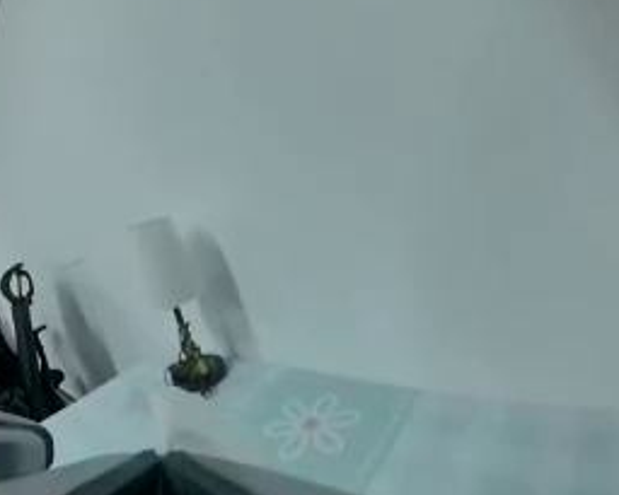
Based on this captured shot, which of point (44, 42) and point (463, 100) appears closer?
point (463, 100)

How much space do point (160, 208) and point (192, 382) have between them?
41.4 centimetres

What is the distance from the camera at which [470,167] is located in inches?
19.05

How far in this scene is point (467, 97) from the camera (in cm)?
45.6

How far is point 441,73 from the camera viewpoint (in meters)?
0.46

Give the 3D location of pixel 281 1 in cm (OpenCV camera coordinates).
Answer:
(-1.8, -36.8, 50.9)

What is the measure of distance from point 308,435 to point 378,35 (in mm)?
583

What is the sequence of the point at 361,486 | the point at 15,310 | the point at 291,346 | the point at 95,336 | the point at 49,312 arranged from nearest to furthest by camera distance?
the point at 361,486
the point at 291,346
the point at 15,310
the point at 95,336
the point at 49,312

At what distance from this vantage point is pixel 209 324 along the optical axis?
33.99 inches

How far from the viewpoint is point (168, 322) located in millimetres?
963

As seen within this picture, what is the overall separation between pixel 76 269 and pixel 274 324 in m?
0.94

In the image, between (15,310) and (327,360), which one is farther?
(15,310)

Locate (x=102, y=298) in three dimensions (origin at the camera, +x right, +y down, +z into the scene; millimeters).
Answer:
(-730, 185, 1159)

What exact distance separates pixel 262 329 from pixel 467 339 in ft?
1.31

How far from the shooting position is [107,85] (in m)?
0.76

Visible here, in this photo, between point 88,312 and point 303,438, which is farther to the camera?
point 88,312

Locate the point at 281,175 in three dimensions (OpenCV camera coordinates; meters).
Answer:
(-0.043, -0.122, 0.625)

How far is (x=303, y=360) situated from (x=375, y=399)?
0.585ft

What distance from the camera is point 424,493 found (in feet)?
1.38

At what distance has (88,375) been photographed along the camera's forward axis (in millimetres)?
1550

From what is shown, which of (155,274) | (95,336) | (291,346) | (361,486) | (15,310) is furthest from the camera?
(95,336)

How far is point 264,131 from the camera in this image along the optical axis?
0.61 m

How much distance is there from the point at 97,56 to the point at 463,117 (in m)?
0.80
